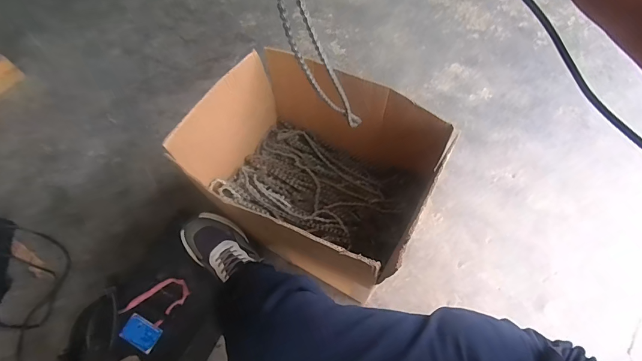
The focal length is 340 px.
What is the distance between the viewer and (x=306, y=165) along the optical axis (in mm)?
847

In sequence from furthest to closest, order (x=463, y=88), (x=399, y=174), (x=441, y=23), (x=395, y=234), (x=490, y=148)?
1. (x=441, y=23)
2. (x=463, y=88)
3. (x=490, y=148)
4. (x=399, y=174)
5. (x=395, y=234)

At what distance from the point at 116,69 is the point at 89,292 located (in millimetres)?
806

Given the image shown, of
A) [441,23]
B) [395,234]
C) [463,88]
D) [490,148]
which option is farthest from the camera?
[441,23]

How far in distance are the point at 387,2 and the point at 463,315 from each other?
4.074 feet

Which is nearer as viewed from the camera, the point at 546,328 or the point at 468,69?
the point at 546,328

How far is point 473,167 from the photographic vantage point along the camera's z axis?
0.99 meters

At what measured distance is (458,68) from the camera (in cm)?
116.5

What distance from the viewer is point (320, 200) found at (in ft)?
2.71

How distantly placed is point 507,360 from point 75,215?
3.639 ft

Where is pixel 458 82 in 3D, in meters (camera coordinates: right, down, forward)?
(0.463, -0.331, 1.139)

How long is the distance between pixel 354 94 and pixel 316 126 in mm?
200

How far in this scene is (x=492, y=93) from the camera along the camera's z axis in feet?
3.58

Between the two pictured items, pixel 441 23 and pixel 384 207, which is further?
pixel 441 23

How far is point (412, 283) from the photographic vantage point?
878mm

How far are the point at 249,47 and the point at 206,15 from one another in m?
0.26

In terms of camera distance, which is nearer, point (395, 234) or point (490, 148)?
point (395, 234)

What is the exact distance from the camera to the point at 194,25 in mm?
1297

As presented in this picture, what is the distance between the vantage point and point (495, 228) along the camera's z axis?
89.5 centimetres

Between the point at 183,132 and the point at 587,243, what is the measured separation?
989 mm

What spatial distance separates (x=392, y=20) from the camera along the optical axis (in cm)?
125.5

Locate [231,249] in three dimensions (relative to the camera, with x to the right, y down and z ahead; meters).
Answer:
(-0.184, 0.142, 0.693)

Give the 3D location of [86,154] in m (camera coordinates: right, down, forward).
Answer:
(-0.751, -0.084, 1.083)
